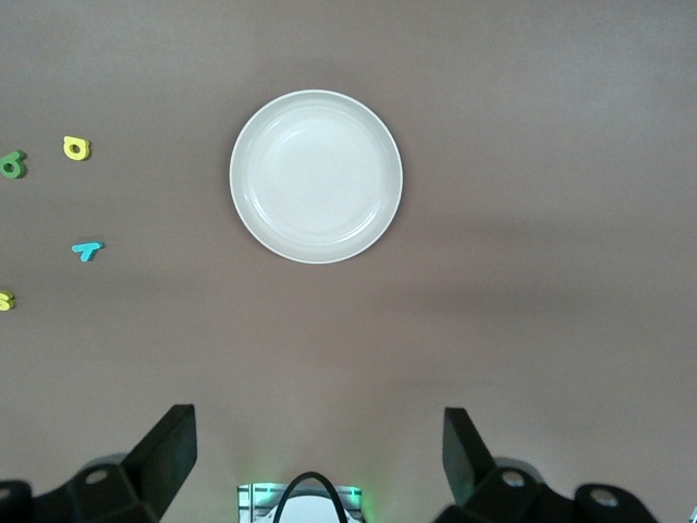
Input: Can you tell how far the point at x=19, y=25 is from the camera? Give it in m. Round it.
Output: Depth: 0.44 m.
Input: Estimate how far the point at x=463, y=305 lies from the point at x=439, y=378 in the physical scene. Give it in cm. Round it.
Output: Estimated: 12 cm.
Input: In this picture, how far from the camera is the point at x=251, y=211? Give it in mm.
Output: Depth: 500 mm.
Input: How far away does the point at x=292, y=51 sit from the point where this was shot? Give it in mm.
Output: Estimated at 460 mm.
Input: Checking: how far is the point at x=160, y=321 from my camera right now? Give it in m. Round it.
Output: I'd say 0.56 m.
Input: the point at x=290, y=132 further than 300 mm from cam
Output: Yes.
